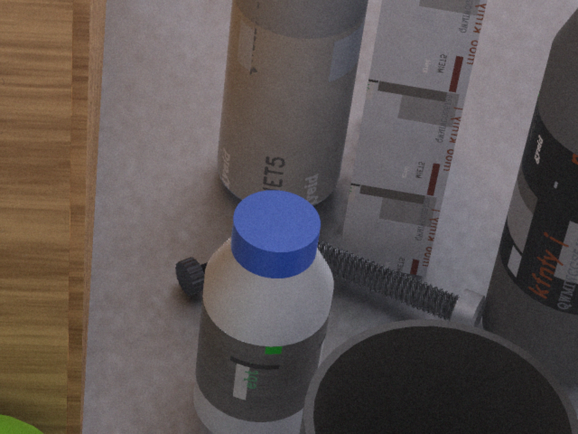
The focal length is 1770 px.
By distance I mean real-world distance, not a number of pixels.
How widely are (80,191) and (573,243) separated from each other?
0.203 m

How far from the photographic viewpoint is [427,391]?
0.607 metres

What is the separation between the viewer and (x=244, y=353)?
24.46 inches

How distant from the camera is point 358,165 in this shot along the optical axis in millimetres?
689

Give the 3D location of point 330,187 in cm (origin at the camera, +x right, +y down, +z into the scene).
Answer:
(1.7, -1.2, 74.7)

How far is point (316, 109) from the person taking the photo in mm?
704

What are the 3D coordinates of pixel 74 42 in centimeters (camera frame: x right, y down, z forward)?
(-5.9, -4.8, 48.6)

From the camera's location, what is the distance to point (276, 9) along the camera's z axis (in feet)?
2.193

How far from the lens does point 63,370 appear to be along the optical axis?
0.579m

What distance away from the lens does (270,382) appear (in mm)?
631

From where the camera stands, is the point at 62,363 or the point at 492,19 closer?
the point at 62,363

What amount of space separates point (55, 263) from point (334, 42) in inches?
7.25

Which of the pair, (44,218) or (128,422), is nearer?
(44,218)

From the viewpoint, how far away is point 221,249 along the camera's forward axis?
62.2 centimetres

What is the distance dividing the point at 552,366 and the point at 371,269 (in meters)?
0.081

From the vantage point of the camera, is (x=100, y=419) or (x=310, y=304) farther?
(x=100, y=419)

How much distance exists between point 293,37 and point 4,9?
0.714ft
